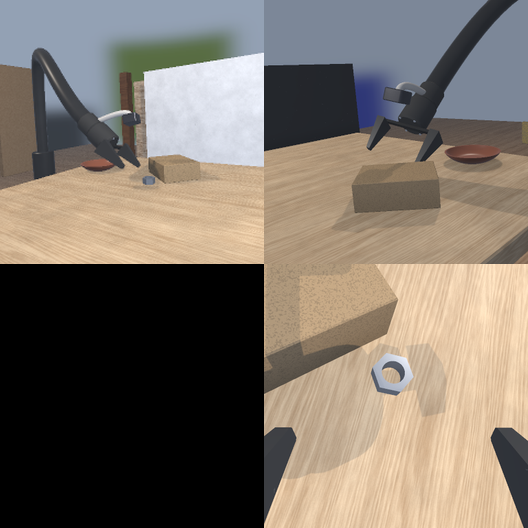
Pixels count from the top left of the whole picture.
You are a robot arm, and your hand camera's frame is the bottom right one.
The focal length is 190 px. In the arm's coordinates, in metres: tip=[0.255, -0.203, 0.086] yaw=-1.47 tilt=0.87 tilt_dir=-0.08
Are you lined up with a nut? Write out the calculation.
Nut: pixel (396, 365)
Going straight down, the gripper lands at: (383, 432)
Error right in the picture ≈ 0.008 m
Error up in the picture ≈ 0.048 m
Picture right, in the arm's axes = (cos(yaw), sin(yaw)) = (cos(-1.47), sin(-1.47)) = (0.101, -0.995)
Picture up, in the arm's axes = (-sin(yaw), cos(yaw)) = (0.995, 0.101)
Move = error right × picture right + error up × picture up = 0.008 × (0.101, -0.995) + 0.048 × (0.995, 0.101) = (0.049, -0.003) m
New position = tip + move = (0.255, -0.203) + (0.049, -0.003) = (0.304, -0.206) m
Distance to move = √(0.049² + (-0.003)²) = 0.049 m
Lined up (within 0.02 m)? 0.049 ≥ 0.02, so no
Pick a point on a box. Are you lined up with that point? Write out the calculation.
Box: pixel (294, 321)
Going straight down, the gripper lands at: (383, 432)
Error right in the picture ≈ -0.052 m
Error up in the picture ≈ 0.054 m
Picture right, in the arm's axes = (cos(yaw), sin(yaw)) = (cos(-1.47), sin(-1.47)) = (0.101, -0.995)
Picture up, in the arm's axes = (-sin(yaw), cos(yaw)) = (0.995, 0.101)
Move = error right × picture right + error up × picture up = -0.052 × (0.101, -0.995) + 0.054 × (0.995, 0.101) = (0.048, 0.057) m
New position = tip + move = (0.255, -0.203) + (0.048, 0.057) = (0.303, -0.146) m
Distance to move = √(0.048² + 0.057²) = 0.075 m
Lined up (within 0.02 m)? 0.075 ≥ 0.02, so no
